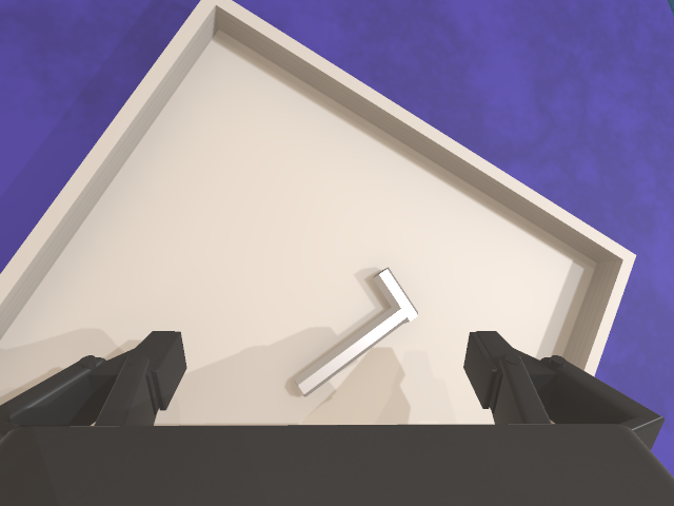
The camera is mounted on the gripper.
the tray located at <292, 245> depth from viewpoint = 18.5cm
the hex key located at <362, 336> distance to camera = 17.8cm
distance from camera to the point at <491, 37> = 22.7cm
